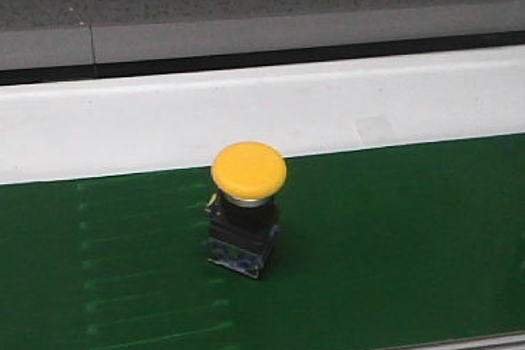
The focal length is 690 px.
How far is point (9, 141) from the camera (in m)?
0.550
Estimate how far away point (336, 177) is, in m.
0.444
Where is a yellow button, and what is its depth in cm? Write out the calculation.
Location: (249, 167)
Opposite edges: (212, 170), (285, 170)
Apparent size = 285 - 212 = 73 px
Physical size ≈ 3.7 cm
Depth = focal length * physical size / apparent size = 690 * 3.7 / 73 = 35.0 cm
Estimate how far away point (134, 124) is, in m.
0.566
